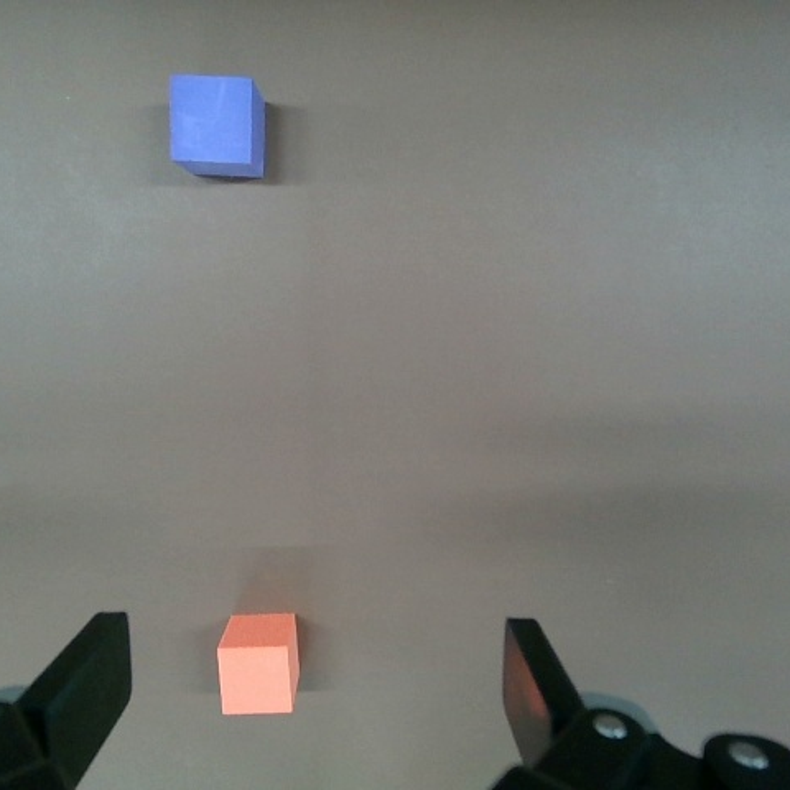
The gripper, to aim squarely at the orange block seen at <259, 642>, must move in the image down.
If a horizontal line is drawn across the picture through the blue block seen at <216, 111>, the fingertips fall below it.
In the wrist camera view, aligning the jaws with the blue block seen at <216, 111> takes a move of 9.4 cm to the left and 23.2 cm up.
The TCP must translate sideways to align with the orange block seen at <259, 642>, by 7.7 cm to the left.
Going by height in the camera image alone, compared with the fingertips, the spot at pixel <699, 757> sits lower.
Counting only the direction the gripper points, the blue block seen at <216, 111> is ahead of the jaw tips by 32.7 cm.
